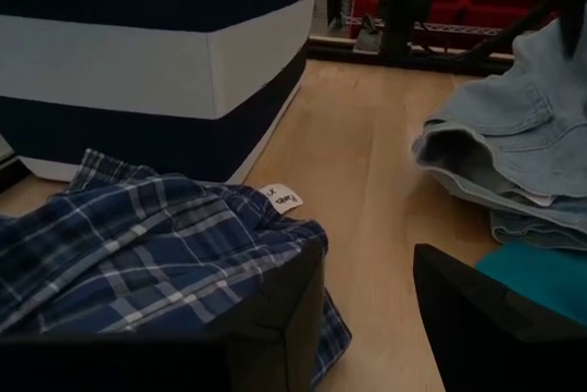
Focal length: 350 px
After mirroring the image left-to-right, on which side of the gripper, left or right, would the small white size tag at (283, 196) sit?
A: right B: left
A

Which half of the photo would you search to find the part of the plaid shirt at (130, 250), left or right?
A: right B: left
B

